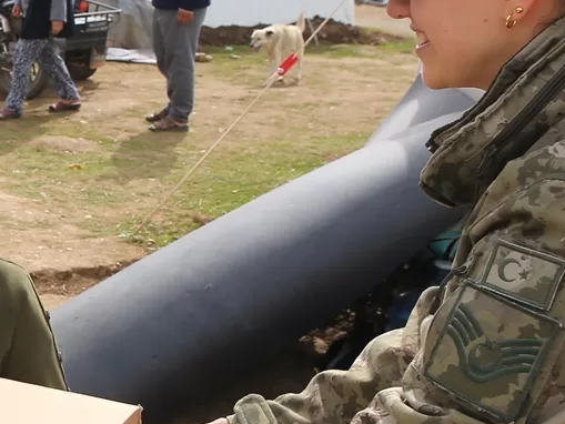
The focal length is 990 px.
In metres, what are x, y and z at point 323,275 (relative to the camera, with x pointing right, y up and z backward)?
(0.17, -0.28, -4.32)

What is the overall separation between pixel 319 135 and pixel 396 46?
25.4ft

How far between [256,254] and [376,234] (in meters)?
0.60

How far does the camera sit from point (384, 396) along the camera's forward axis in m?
1.25

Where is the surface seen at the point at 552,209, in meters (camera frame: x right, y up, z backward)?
(0.30, 0.00, -1.15)

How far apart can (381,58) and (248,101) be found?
4.81 m

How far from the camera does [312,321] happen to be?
4.35 meters

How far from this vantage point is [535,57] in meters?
1.30

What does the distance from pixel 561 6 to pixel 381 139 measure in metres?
4.40

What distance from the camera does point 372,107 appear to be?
11350 millimetres

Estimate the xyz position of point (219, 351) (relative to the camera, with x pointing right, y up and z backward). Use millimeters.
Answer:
(-257, -567, -3998)

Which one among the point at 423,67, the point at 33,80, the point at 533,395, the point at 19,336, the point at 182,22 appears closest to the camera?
the point at 533,395

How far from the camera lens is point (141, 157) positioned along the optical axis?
324 inches

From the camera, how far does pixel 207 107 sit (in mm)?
10735

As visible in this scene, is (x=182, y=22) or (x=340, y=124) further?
(x=340, y=124)

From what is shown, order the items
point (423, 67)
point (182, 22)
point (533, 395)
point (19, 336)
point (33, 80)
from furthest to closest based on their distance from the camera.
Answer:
1. point (33, 80)
2. point (182, 22)
3. point (19, 336)
4. point (423, 67)
5. point (533, 395)

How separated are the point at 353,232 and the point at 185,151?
4347mm

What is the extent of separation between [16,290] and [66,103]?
808 cm

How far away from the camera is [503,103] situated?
1302 mm

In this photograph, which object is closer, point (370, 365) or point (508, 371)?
point (508, 371)

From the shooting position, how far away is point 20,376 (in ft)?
6.64

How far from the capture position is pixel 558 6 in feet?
4.42

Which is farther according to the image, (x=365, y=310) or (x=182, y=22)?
(x=182, y=22)
